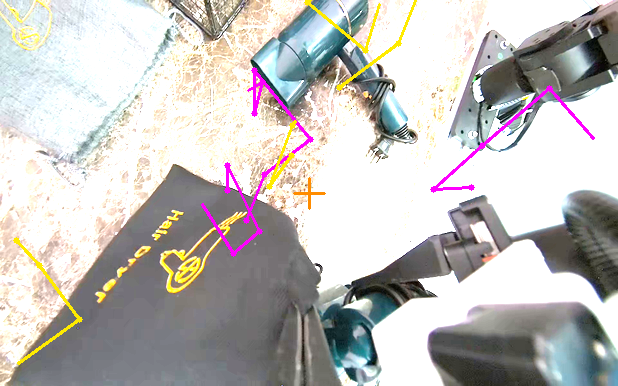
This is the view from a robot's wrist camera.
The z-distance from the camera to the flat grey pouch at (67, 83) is nine inches.
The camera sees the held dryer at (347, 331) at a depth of four inches.
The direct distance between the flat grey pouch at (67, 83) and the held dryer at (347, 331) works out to fourteen inches.
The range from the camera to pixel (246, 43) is twelve inches.
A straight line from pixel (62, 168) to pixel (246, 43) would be ten inches long.
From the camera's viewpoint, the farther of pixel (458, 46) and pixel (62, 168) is pixel (458, 46).
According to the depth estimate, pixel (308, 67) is ten inches from the camera.
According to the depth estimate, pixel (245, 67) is twelve inches from the camera.
